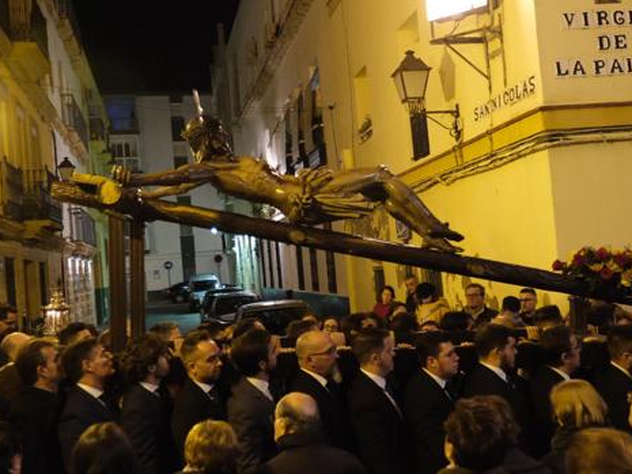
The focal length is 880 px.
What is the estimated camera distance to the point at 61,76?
1302 inches

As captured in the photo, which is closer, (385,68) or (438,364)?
(438,364)

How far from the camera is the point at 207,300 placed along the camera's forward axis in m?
26.2

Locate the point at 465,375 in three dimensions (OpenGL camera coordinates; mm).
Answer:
(1040, -964, -6104)

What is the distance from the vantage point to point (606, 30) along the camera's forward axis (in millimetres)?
10499

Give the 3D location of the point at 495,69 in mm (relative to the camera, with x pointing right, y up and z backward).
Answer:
(2417, 2252, -11822)

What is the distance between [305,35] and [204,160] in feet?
64.2

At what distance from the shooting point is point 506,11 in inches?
445

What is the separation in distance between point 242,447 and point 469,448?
5.74ft

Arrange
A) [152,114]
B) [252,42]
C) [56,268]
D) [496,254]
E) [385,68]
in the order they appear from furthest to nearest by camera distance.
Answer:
[152,114] > [252,42] > [56,268] > [385,68] > [496,254]

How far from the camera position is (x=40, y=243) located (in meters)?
22.3

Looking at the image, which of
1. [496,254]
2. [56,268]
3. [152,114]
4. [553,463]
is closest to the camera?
[553,463]

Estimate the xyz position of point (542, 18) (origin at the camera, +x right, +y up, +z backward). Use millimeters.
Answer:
(2695, 2598, -10413)

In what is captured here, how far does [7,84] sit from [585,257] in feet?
56.0

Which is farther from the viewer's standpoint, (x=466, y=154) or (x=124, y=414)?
(x=466, y=154)

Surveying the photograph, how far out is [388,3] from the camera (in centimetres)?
1605

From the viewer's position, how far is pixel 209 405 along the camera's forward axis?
5.17 meters

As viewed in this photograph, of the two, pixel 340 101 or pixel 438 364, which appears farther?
pixel 340 101

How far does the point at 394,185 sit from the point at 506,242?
6.61 metres

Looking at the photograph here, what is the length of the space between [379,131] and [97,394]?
13.2m

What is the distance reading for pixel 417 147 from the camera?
15.7 meters

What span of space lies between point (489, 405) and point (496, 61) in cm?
886

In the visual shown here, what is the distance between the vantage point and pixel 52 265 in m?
25.0
